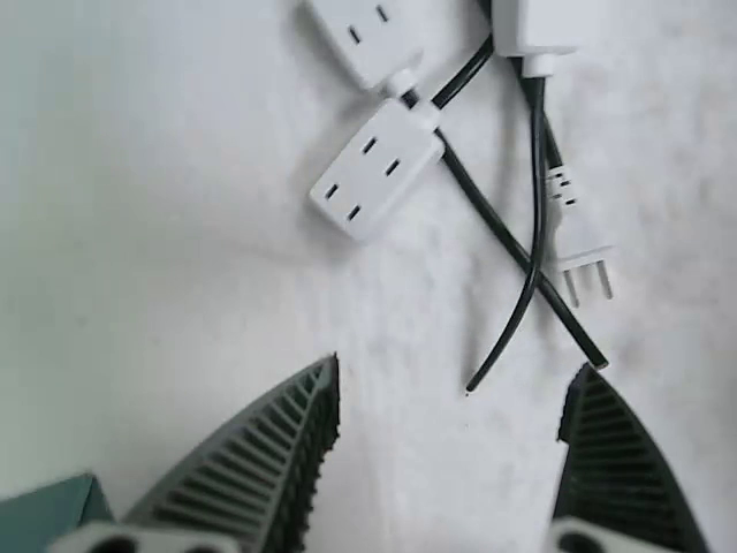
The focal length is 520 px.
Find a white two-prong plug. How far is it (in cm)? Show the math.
Pixel: (579, 244)
Edges: (552, 237), (601, 234)
Apparent span = sqrt((601 - 552)^2 + (237 - 234)^2) = 49 px
Real span: about 1.7 cm
Distance = focal length * real span / apparent span = 520 * 1.7 / 49 = 18.0 cm
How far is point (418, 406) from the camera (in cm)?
22.2
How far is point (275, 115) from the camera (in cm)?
21.8
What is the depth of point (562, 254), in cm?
19.6
